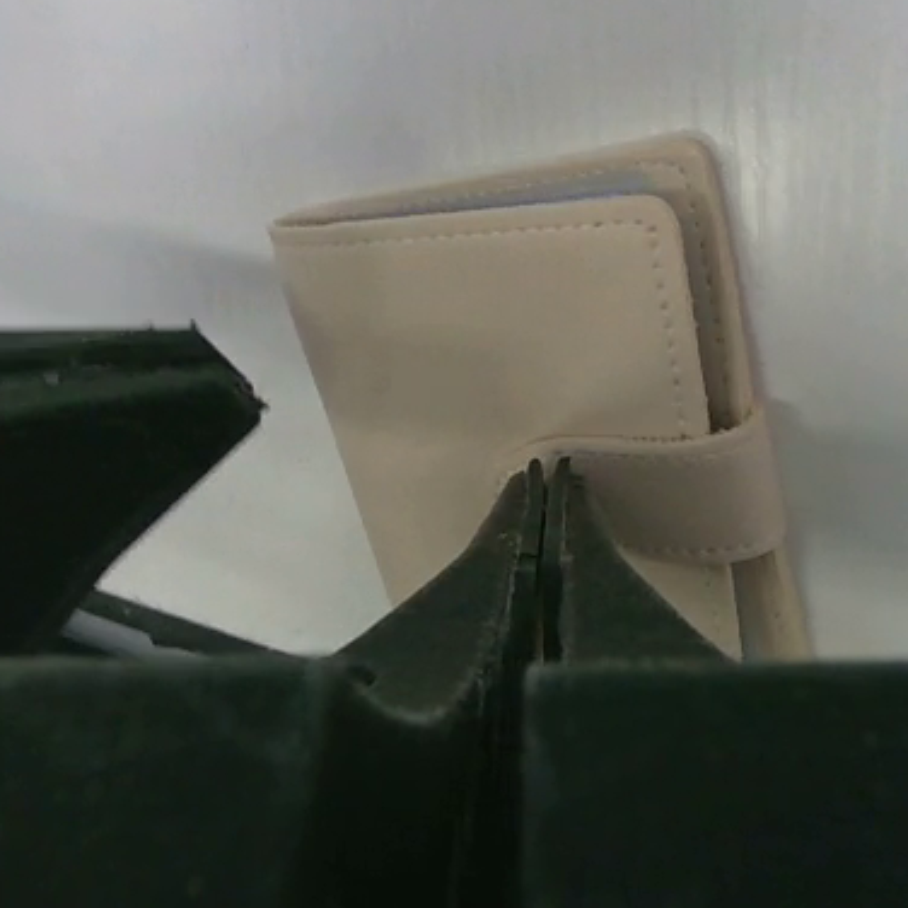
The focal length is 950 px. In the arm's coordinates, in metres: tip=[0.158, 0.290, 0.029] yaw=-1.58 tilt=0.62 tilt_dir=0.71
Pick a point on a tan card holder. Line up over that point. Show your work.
Tan card holder: pixel (505, 319)
Spot straight below the gripper: (600, 447)
Offset right in the picture ≈ -0.010 m
Offset up in the picture ≈ 0.026 m
Picture right, in the arm's axes = (cos(yaw), sin(yaw)) = (cos(-1.58), sin(-1.58)) = (-0.009, -1.000)
Picture up, in the arm's axes = (-sin(yaw), cos(yaw)) = (1.000, -0.009)
Move = offset right × picture right + offset up × picture up = -0.010 × (-0.009, -1.000) + 0.026 × (1.000, -0.009) = (0.026, 0.010) m
New position = tip + move = (0.158, 0.290) + (0.026, 0.010) = (0.184, 0.300) m
Distance to move = √(0.026² + 0.010²) = 0.028 m
Lined up before moving (within 0.02 m)? 0.028 ≥ 0.02, so no
